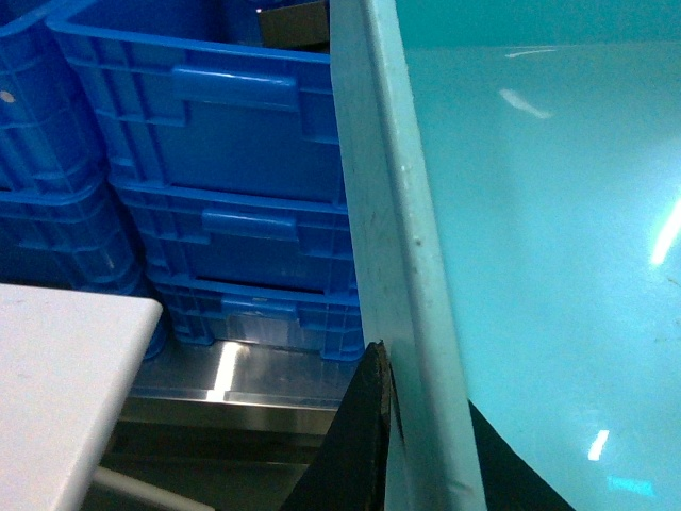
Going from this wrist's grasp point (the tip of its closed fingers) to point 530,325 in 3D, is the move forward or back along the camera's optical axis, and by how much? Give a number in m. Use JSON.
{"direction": "forward", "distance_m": 0.053}

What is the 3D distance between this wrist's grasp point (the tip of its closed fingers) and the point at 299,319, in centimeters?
49.9

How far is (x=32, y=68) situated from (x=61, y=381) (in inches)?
10.17

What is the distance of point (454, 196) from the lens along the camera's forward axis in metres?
0.16

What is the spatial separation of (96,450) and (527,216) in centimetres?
32.5

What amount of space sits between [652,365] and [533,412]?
2.06 inches

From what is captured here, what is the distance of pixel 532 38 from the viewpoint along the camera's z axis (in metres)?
0.18

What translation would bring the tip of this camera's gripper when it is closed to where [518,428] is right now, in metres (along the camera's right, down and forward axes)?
(0.047, 0.031, 0.041)

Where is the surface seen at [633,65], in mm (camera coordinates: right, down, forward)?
(122, -87, 185)

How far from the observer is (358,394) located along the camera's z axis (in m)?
0.08

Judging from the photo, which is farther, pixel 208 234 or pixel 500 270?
pixel 208 234

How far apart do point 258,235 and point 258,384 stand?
0.26 m

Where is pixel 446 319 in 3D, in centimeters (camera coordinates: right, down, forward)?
(1.5, 0.8, 6.6)

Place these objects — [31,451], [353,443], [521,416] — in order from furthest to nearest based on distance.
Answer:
[31,451] → [521,416] → [353,443]

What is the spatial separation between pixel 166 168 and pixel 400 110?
1.417ft

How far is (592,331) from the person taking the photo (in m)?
0.16

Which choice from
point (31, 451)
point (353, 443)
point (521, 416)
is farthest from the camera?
point (31, 451)

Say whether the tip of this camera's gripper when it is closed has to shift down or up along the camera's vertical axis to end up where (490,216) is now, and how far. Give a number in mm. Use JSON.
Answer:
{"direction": "up", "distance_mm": 41}

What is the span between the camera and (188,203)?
0.46 m

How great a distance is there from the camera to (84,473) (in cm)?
29.3

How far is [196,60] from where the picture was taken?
35.1 centimetres

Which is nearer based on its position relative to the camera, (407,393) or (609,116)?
(407,393)

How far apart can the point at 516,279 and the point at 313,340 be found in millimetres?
504

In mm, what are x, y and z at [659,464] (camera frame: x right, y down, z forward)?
(102, 66, 142)

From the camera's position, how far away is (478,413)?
7.3cm

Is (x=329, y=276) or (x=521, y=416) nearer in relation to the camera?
(x=521, y=416)

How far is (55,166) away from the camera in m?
0.42
